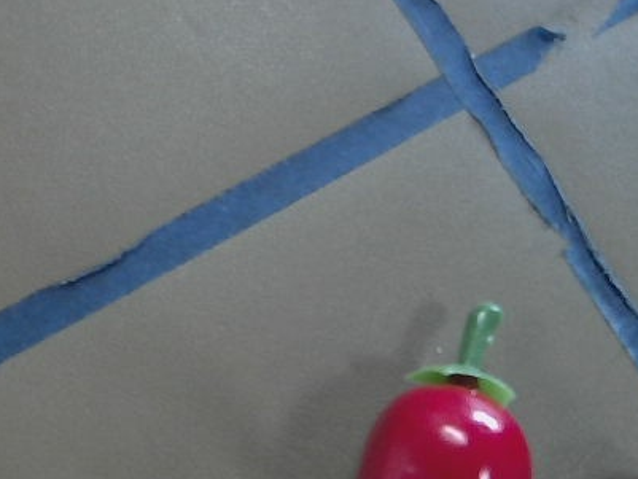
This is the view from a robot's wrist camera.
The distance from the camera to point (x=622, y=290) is 181 millimeters.
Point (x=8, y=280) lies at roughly 157 millimeters from the camera.
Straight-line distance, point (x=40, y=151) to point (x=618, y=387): 144 millimeters.
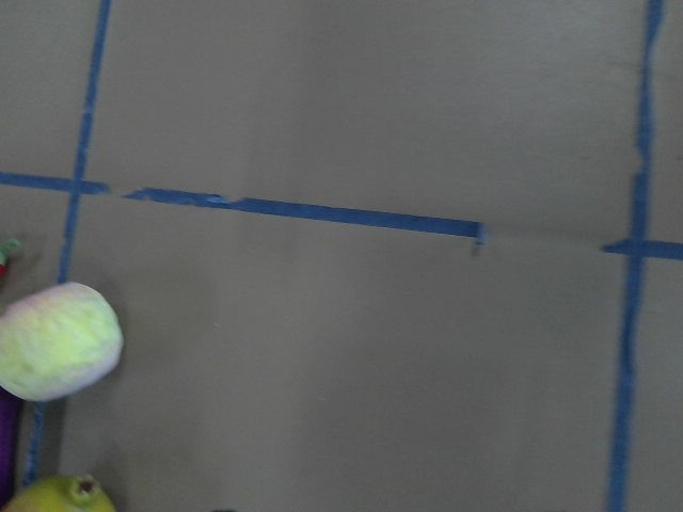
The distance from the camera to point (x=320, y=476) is 327 millimeters.
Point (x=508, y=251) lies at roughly 316 millimeters from the camera.
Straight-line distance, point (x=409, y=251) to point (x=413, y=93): 109 millimeters.
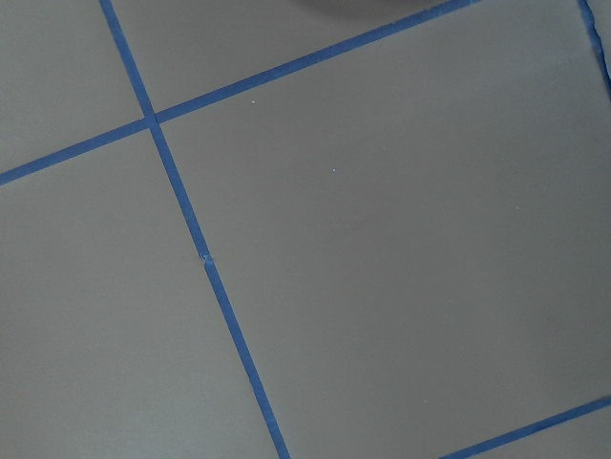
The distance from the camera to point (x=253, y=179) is 409 millimeters.
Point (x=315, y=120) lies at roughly 405 millimeters from the camera.
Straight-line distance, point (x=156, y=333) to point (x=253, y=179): 172 millimeters.
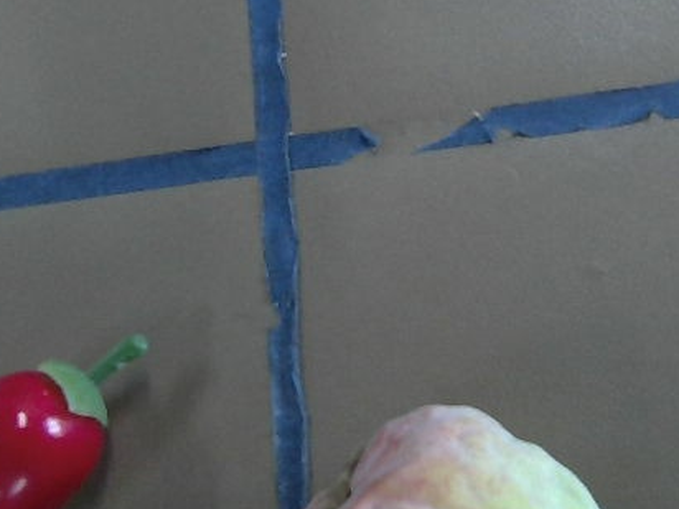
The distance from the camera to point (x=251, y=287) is 206 millimeters.
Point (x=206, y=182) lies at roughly 215 millimeters from the camera.
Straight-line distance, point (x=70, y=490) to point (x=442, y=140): 128 millimeters.
